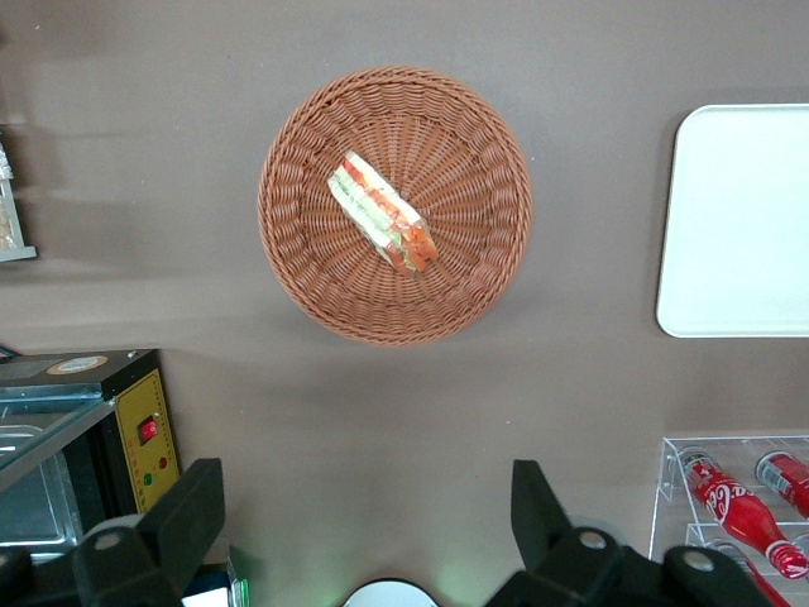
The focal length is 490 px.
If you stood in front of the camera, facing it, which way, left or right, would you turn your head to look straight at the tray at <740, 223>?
left
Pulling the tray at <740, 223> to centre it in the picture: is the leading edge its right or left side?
left
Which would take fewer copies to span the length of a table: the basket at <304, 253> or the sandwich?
the basket
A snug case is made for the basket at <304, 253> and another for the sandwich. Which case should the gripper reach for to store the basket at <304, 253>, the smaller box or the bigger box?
the bigger box
